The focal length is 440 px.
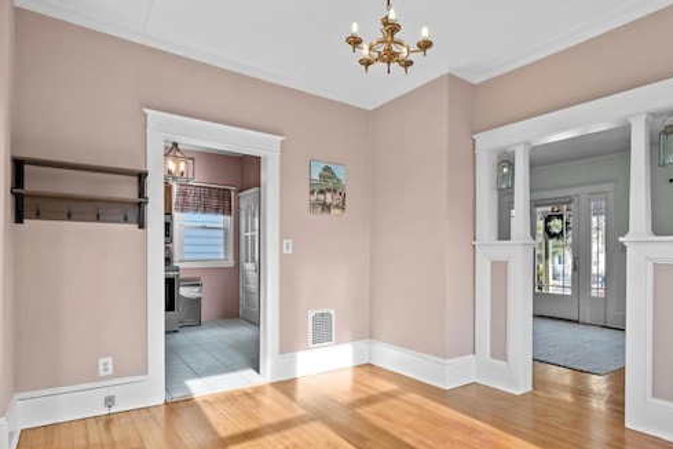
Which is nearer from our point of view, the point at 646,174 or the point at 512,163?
the point at 646,174

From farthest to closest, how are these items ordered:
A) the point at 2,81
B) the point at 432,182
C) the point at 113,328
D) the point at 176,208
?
the point at 176,208, the point at 432,182, the point at 113,328, the point at 2,81

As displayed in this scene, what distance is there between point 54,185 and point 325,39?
7.36 feet

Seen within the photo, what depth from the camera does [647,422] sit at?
2.75 metres

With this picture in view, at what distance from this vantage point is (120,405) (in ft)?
11.1

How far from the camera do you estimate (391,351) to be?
4.40 meters

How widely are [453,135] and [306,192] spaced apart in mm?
1504

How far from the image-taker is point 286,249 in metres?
4.25

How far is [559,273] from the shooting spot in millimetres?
7363

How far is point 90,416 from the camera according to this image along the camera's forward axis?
327 cm

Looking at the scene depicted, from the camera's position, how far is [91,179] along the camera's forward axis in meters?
3.38

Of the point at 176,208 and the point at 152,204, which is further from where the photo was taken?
the point at 176,208

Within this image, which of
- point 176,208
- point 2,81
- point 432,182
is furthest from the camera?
point 176,208

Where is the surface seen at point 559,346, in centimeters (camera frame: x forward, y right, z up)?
(526, 279, -152)

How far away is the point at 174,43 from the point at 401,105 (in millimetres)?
2102

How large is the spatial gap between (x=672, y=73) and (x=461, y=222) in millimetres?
1873

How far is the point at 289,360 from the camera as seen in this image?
4.18m

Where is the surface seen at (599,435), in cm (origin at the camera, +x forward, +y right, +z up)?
(275, 174, -140)

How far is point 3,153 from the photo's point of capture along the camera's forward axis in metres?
2.76

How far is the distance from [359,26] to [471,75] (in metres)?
1.27

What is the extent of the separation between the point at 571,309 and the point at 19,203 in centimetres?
736

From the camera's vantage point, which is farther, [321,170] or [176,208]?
[176,208]

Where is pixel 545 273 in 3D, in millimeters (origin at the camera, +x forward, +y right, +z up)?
(7589, 3748, -875)
